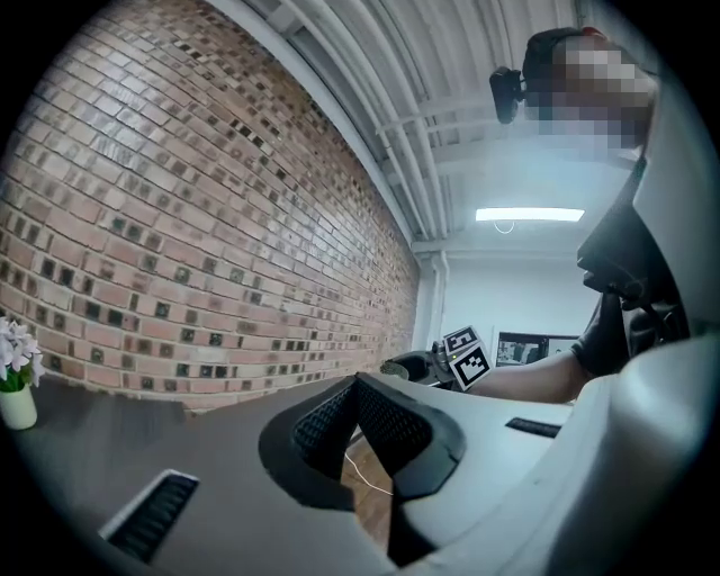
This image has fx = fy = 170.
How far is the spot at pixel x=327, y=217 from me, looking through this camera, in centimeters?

93.7cm.

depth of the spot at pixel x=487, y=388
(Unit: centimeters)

23.6cm.

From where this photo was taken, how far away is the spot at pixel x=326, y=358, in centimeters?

97.3cm.

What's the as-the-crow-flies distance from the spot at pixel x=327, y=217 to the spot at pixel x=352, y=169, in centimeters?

51.7cm.

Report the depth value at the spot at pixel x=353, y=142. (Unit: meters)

1.080m.

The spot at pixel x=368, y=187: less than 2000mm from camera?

Yes.

